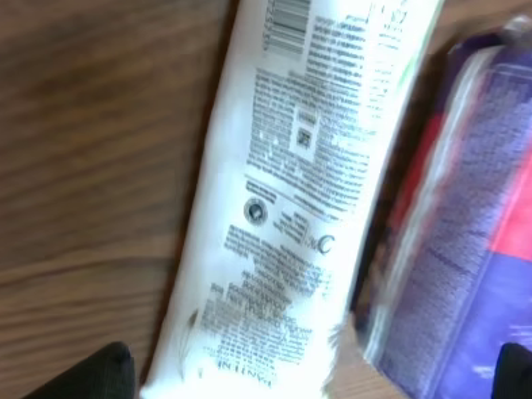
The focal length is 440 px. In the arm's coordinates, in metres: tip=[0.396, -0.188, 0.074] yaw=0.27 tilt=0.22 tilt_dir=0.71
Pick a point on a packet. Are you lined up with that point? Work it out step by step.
Packet: pixel (333, 23)
Where the gripper would land: (274, 270)
Offset right in the picture ≈ 0.014 m
Offset up in the picture ≈ 0.071 m
Picture right, in the arm's axes = (cos(yaw), sin(yaw)) = (cos(0.27), sin(0.27)) = (0.964, 0.267)
Picture up, in the arm's axes = (-sin(yaw), cos(yaw)) = (-0.267, 0.964)
Move = offset right · picture right + offset up · picture up = 0.014 · (0.964, 0.267) + 0.071 · (-0.267, 0.964) = (-0.005, 0.072) m
Goal = tip + move = (0.396, -0.188) + (-0.005, 0.072) = (0.391, -0.116) m
Distance to move = √((-0.005)² + 0.072²) = 0.072 m
Lined up (within 0.02 m)? 0.072 ≥ 0.02, so no
